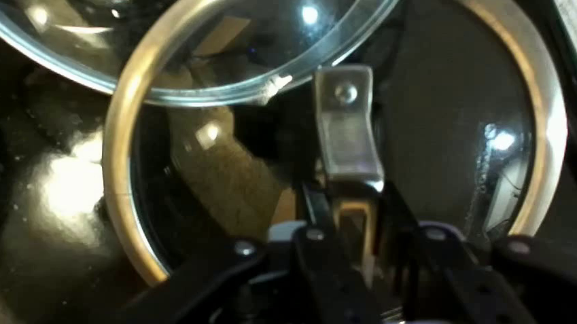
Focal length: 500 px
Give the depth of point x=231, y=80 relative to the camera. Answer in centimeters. 19.2 cm.
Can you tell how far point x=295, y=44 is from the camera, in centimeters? 19.3 cm.
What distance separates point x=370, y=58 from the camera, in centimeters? 20.1 cm.
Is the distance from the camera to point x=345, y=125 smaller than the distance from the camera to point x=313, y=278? No.
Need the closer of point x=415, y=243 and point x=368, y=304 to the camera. Point x=368, y=304.
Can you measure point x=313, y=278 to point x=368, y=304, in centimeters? 1.2 cm.
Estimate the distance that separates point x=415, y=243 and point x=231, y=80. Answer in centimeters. 9.6 cm.
